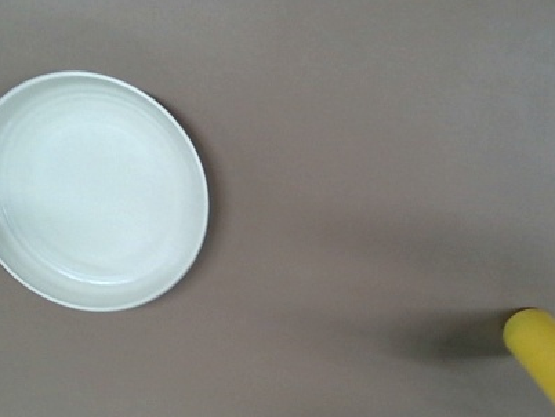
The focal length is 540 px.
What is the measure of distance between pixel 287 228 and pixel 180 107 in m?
0.134

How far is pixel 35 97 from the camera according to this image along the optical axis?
42.1 cm

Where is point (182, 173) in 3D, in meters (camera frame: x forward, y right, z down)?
(0.440, -0.078, -0.028)

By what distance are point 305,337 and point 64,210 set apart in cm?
24.2

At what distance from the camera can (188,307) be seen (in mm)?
480

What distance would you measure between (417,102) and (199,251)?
219mm

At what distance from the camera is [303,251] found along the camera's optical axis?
466 millimetres

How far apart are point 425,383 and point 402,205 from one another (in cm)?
17.6

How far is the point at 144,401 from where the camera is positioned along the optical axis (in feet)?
1.659

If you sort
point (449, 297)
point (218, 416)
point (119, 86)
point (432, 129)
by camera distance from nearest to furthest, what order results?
point (119, 86) → point (432, 129) → point (449, 297) → point (218, 416)

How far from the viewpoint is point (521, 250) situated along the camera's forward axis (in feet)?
1.523

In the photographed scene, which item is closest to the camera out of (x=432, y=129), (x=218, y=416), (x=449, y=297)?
(x=432, y=129)

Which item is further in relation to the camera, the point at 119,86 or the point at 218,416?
the point at 218,416

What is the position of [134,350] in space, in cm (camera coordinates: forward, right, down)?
(49.2, -13.5, 13.4)

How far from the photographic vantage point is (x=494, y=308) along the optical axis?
477 mm

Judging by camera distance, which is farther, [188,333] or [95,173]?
[188,333]

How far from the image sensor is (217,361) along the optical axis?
1.619 feet

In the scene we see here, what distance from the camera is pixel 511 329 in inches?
18.41

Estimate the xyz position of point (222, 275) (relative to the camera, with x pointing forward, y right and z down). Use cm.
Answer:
(47.2, -4.9, 6.0)

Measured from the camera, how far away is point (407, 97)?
434 millimetres

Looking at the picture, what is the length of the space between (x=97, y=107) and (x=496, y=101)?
31.7cm

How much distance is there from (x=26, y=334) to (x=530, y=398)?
1.585 ft

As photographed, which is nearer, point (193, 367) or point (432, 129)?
point (432, 129)
